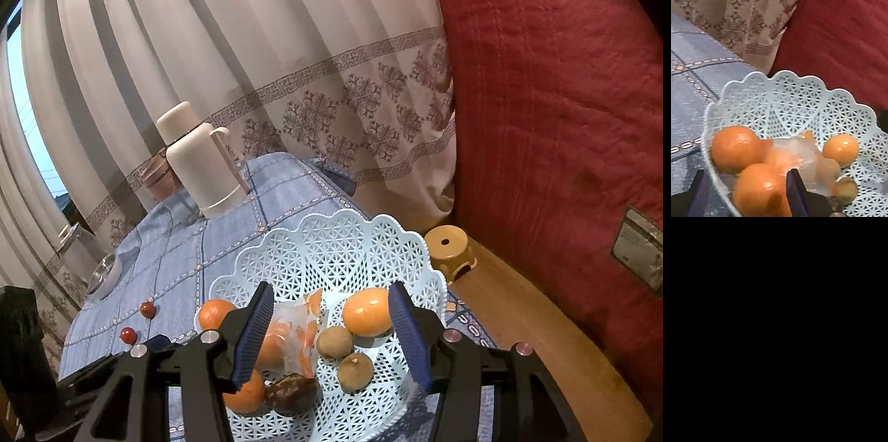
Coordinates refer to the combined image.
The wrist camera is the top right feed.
Query: If I'm looking through this camera, how far away is the basket near (872, 169)? In centimeters, please. Leave out the unit.
Result: 24.6
Query: Work out how far the surface at (835, 165) is from the camera's viewpoint. In centimeters, please. Leave out the unit.
Result: 21.9
Query: is the surface at (672, 129) closer than 40cm to the camera
Result: Yes
Query: Please tell me the depth of the surface at (725, 59) as seen from the camera. In centimeters, please. Leave out the unit.
Result: 36.7
